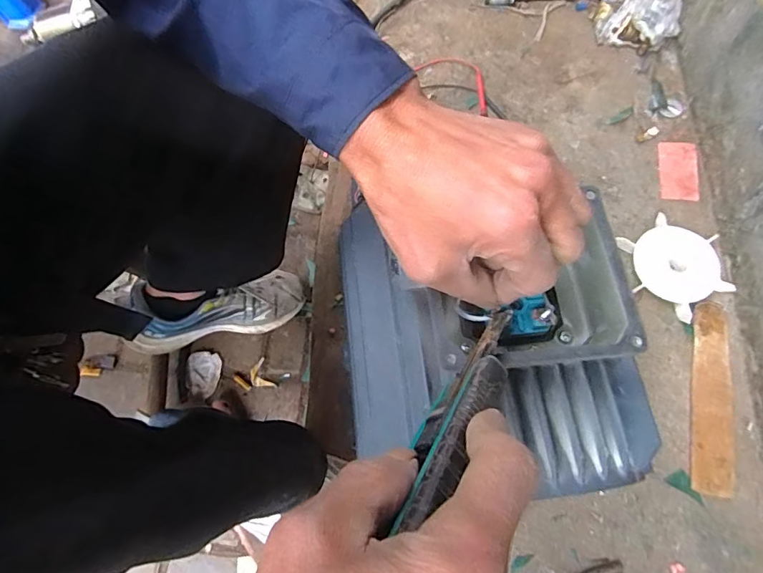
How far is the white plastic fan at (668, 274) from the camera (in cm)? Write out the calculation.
Edge pixels: (639, 236), (691, 323)
Physical size ≈ 12.4 cm
Size in pixels = sqrt((691 - 639)^2 + (323 - 236)^2) = 101 px
Focal length ≈ 460 px
Depth = focal length * physical size / size in pixels = 460 * 12.4 / 101 = 56.5 cm
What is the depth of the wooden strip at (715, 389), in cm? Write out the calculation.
Edge pixels: (713, 301), (711, 496)
Physical size ≈ 22.3 cm
Size in pixels = sqrt((713 - 711)^2 + (496 - 301)^2) = 195 px
Depth = focal length * physical size / size in pixels = 460 * 22.3 / 195 = 52.6 cm
